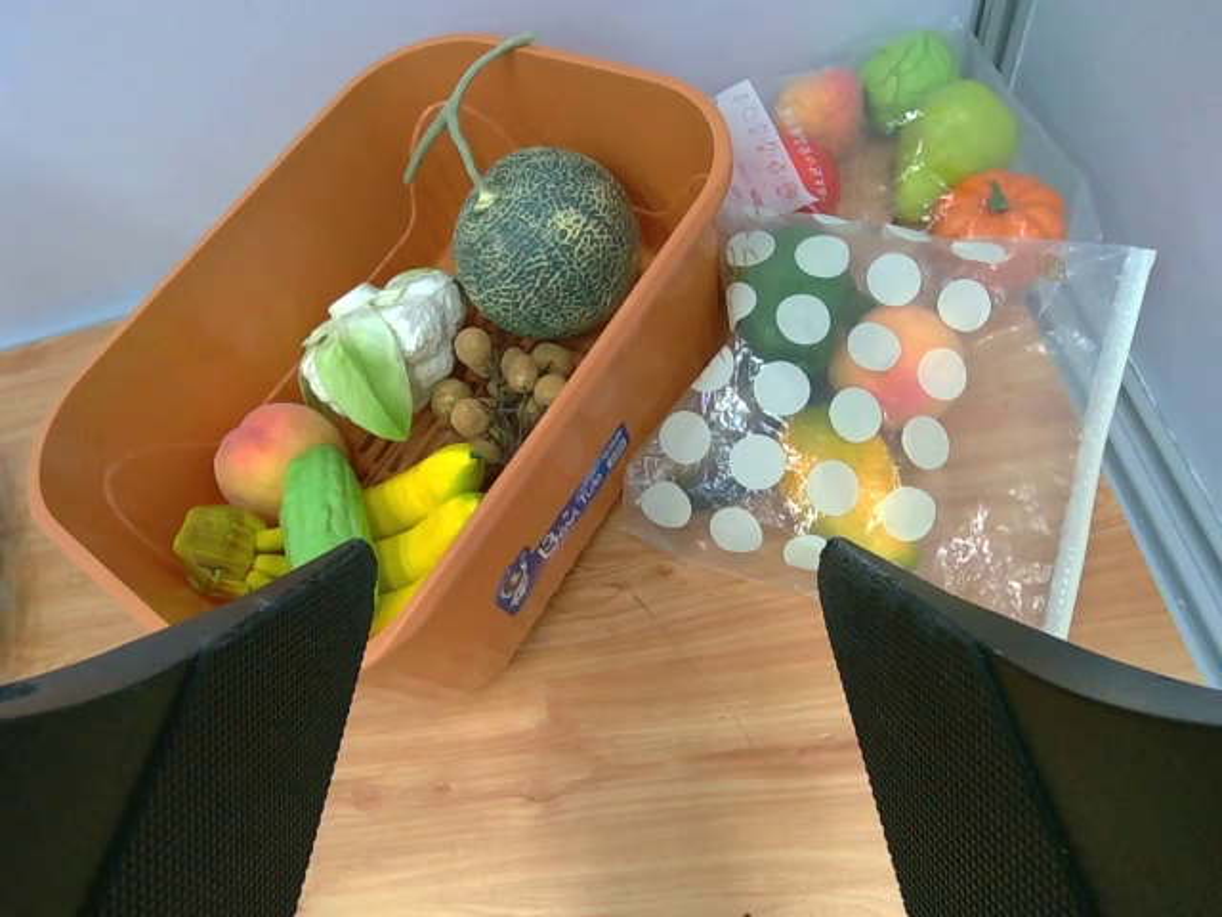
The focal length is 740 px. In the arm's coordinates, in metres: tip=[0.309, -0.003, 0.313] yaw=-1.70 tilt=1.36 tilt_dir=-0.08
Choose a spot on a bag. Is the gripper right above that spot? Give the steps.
Bag: pixel (905, 400)
Where the gripper would land: (728, 743)
Error right in the picture ~ 0.115 m
Error up in the picture ~ 0.162 m
Picture right, in the arm's axes = (cos(yaw), sin(yaw)) = (cos(-1.70), sin(-1.70)) = (-0.129, -0.992)
Picture up, in the arm's axes = (-sin(yaw), cos(yaw)) = (0.992, -0.129)
Move = error right * picture right + error up * picture up = 0.115 * (-0.129, -0.992) + 0.162 * (0.992, -0.129) = (0.146, -0.135) m
Goal = tip + move = (0.309, -0.003) + (0.146, -0.135) = (0.455, -0.138) m
Distance to move = sqrt(0.146**2 + (-0.135)**2) = 0.199 m
Lined up (within 0.02 m)? 0.199 >= 0.02, so no
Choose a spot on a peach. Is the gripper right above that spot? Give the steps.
Peach: pixel (902, 354)
Where the gripper would land: (728, 743)
Error right in the picture ~ 0.116 m
Error up in the picture ~ 0.186 m
Picture right, in the arm's axes = (cos(yaw), sin(yaw)) = (cos(-1.70), sin(-1.70)) = (-0.129, -0.992)
Picture up, in the arm's axes = (-sin(yaw), cos(yaw)) = (0.992, -0.129)
Move = error right * picture right + error up * picture up = 0.116 * (-0.129, -0.992) + 0.186 * (0.992, -0.129) = (0.170, -0.139) m
Goal = tip + move = (0.309, -0.003) + (0.170, -0.139) = (0.479, -0.142) m
Distance to move = sqrt(0.170**2 + (-0.139)**2) = 0.220 m
Lined up (within 0.02 m)? 0.220 >= 0.02, so no
